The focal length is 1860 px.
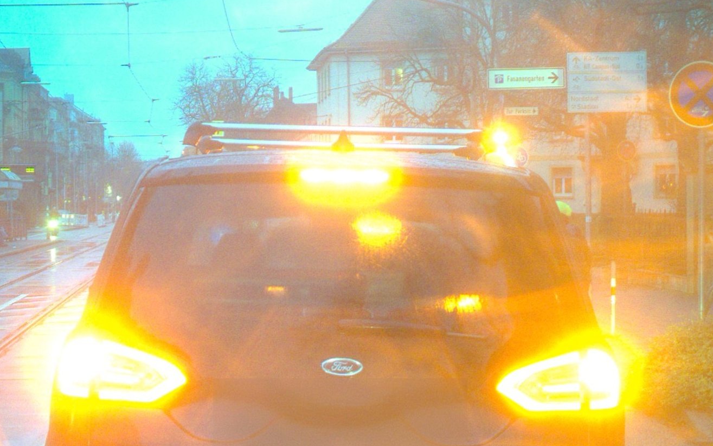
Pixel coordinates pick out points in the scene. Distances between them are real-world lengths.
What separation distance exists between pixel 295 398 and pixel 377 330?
296 millimetres

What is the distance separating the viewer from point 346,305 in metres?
5.21

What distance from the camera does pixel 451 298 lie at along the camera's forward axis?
5.27 m

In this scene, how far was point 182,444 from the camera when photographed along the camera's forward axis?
514 centimetres

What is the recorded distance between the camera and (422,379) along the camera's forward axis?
5.22 meters

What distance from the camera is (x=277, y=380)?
5.20 meters

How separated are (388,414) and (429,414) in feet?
0.38

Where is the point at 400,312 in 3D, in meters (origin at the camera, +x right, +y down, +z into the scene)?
(0.13, 0.25, 5.29)

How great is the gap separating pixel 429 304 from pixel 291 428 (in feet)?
1.68

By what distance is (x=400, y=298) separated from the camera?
5180 millimetres

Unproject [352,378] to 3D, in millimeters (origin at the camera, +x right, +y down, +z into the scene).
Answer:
(-12, 429, 5172)

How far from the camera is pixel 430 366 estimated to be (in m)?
5.17

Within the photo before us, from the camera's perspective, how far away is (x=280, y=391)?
5174 millimetres

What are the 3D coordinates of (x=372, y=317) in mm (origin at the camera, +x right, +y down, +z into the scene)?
(44, 265, 5238)

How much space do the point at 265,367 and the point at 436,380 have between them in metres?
0.48

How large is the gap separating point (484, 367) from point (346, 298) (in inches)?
17.0

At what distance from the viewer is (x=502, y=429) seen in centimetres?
512

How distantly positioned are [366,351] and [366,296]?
6.0 inches
